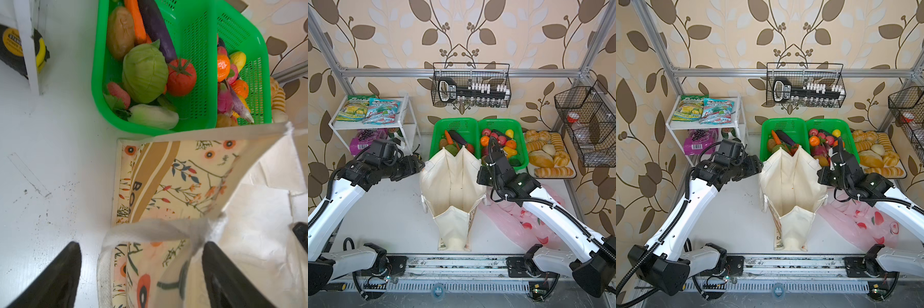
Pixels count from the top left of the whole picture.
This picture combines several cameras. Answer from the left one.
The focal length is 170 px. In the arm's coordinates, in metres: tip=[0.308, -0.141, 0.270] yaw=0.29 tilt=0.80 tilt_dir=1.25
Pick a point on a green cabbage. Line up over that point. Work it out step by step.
Green cabbage: at (144, 72)
Where the gripper would land: (68, 205)
Offset right in the picture ≈ 0.096 m
Offset up in the picture ≈ 0.219 m
Picture right, in the arm's axes = (cos(yaw), sin(yaw)) = (cos(0.29), sin(0.29)) = (0.958, 0.286)
Picture up, in the arm's axes = (-sin(yaw), cos(yaw)) = (-0.286, 0.958)
Move = offset right · picture right + offset up · picture up = 0.096 · (0.958, 0.286) + 0.219 · (-0.286, 0.958) = (0.029, 0.237) m
New position = tip + move = (0.308, -0.141) + (0.029, 0.237) = (0.337, 0.096) m
Length of the move = √(0.029² + 0.237²) = 0.239 m
Already lined up (within 0.02 m)? 0.239 ≥ 0.02, so no
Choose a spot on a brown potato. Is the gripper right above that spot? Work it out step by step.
Brown potato: at (120, 32)
Where the gripper would land: (68, 205)
Offset right in the picture ≈ 0.062 m
Offset up in the picture ≈ 0.305 m
Picture right, in the arm's axes = (cos(yaw), sin(yaw)) = (cos(0.29), sin(0.29)) = (0.958, 0.286)
Picture up, in the arm's axes = (-sin(yaw), cos(yaw)) = (-0.286, 0.958)
Move = offset right · picture right + offset up · picture up = 0.062 · (0.958, 0.286) + 0.305 · (-0.286, 0.958) = (-0.028, 0.310) m
New position = tip + move = (0.308, -0.141) + (-0.028, 0.310) = (0.280, 0.169) m
Length of the move = √((-0.028)² + 0.310²) = 0.311 m
Lined up (within 0.02 m)? 0.311 ≥ 0.02, so no
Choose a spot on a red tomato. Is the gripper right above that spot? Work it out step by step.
Red tomato: at (180, 77)
Where the gripper would land: (68, 205)
Offset right in the picture ≈ 0.197 m
Offset up in the picture ≈ 0.250 m
Picture right, in the arm's axes = (cos(yaw), sin(yaw)) = (cos(0.29), sin(0.29)) = (0.958, 0.286)
Picture up, in the arm's axes = (-sin(yaw), cos(yaw)) = (-0.286, 0.958)
Move = offset right · picture right + offset up · picture up = 0.197 · (0.958, 0.286) + 0.250 · (-0.286, 0.958) = (0.117, 0.296) m
New position = tip + move = (0.308, -0.141) + (0.117, 0.296) = (0.425, 0.155) m
Length of the move = √(0.117² + 0.296²) = 0.318 m
Lined up (within 0.02 m)? 0.318 ≥ 0.02, so no
